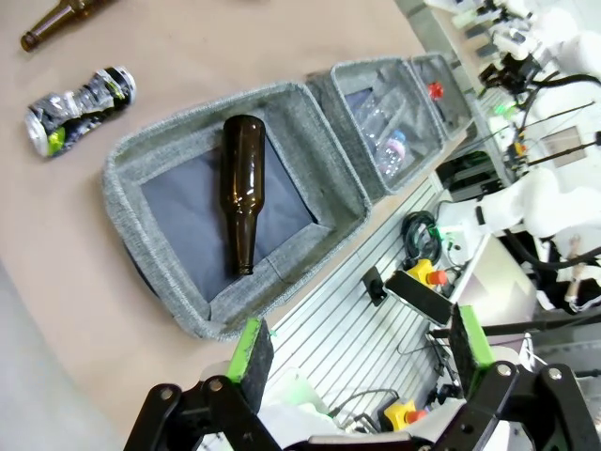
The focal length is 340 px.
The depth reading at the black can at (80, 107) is 0.289 m.
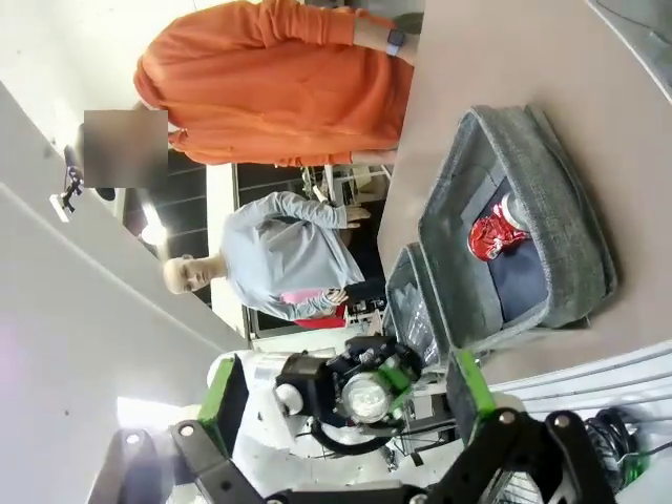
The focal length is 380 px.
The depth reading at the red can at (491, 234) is 0.429 m.
